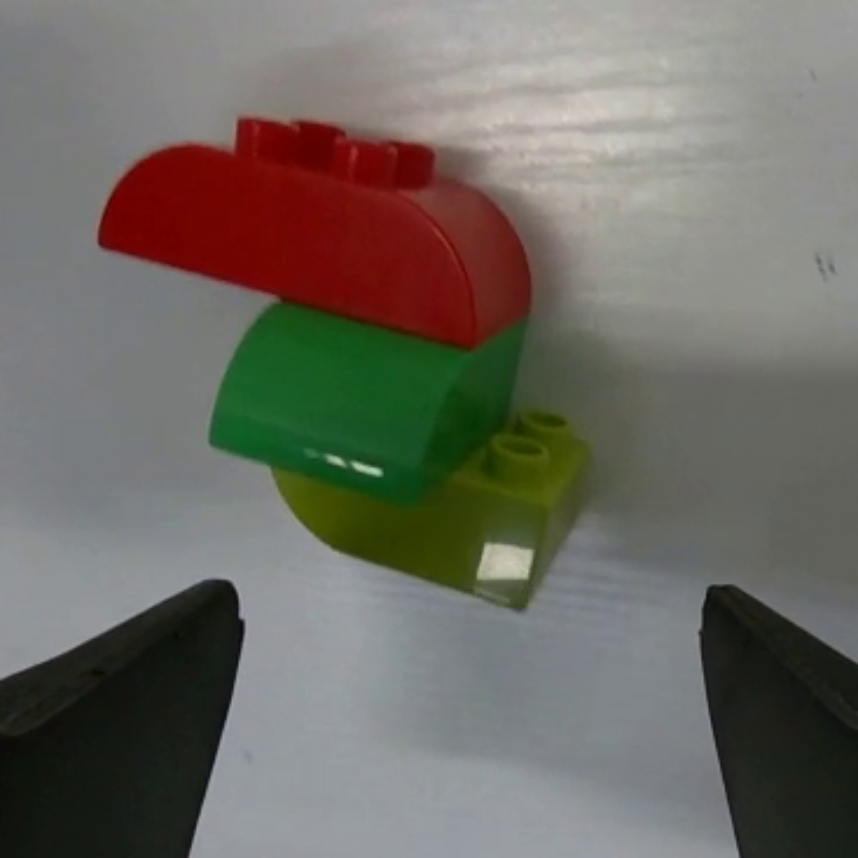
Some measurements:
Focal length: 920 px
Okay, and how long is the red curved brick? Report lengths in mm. About 61 millimeters.
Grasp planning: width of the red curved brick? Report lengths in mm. About 25 millimeters.
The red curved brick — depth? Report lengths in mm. About 132 millimeters.
